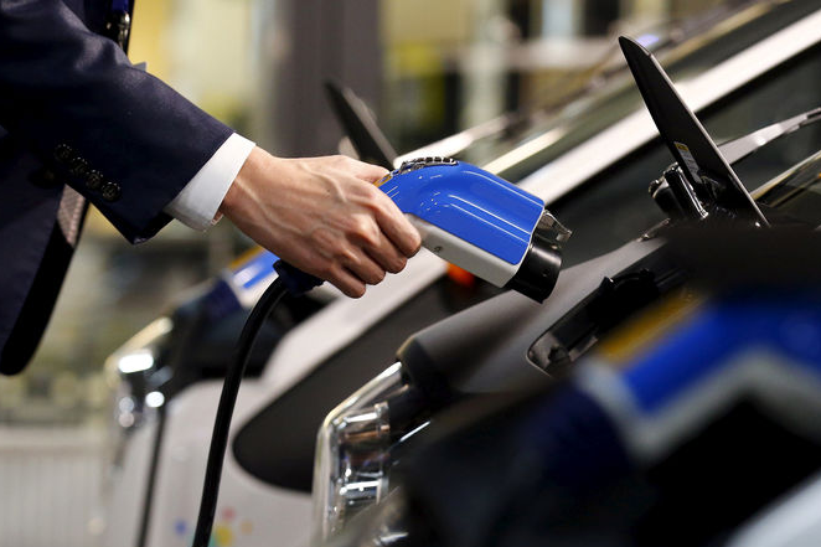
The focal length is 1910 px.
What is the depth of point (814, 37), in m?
2.439
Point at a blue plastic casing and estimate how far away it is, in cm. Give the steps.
Position in the image: (468, 205)
Edge pixels: (390, 174), (533, 231)
Span in pixels = √((533 - 390)² + (231 - 174)²) = 154 px
Physical span ≈ 13.1 cm
Distance from the camera = focal length · physical span / span in pixels = 1910 · 13.1 / 154 = 162.5 cm
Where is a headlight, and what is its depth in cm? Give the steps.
Position in the image: (360, 448)
Edge pixels: (315, 540), (399, 364)
Span in pixels = √((399 - 315)² + (540 - 364)²) = 195 px
Physical span ≈ 16.8 cm
Distance from the camera = focal length · physical span / span in pixels = 1910 · 16.8 / 195 = 164.6 cm
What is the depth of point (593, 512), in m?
1.146
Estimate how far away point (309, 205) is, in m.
1.639
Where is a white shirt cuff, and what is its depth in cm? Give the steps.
Position in the image: (210, 185)
Edge pixels: (182, 222), (244, 138)
Span in pixels = √((244 - 182)² + (222 - 138)²) = 104 px
Physical span ≈ 9.2 cm
Distance from the camera = focal length · physical span / span in pixels = 1910 · 9.2 / 104 = 169.0 cm
